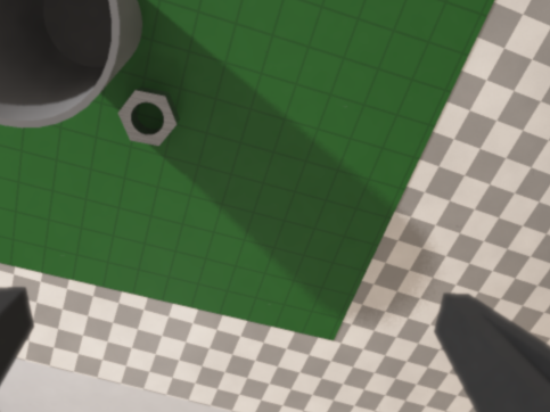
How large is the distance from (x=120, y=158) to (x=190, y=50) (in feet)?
0.29

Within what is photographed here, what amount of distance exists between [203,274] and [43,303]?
132 millimetres

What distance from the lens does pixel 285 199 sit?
305 mm

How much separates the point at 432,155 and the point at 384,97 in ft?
0.18

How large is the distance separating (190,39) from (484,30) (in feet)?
0.60

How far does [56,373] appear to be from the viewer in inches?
58.15

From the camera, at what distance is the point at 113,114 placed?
0.27 metres

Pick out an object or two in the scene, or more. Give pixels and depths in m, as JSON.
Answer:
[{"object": "cup", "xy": [10, 17], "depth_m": 0.211}, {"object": "nut", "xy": [136, 124], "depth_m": 0.264}]

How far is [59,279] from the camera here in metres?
0.32

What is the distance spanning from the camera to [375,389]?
38.7cm

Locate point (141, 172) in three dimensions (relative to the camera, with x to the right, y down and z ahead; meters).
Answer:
(-0.094, -0.024, 0.288)

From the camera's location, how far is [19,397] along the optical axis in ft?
4.95

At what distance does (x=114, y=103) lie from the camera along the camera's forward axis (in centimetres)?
26.7

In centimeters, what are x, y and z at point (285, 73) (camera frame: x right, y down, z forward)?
(0.6, -8.6, 26.9)

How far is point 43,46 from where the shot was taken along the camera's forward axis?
23.5cm
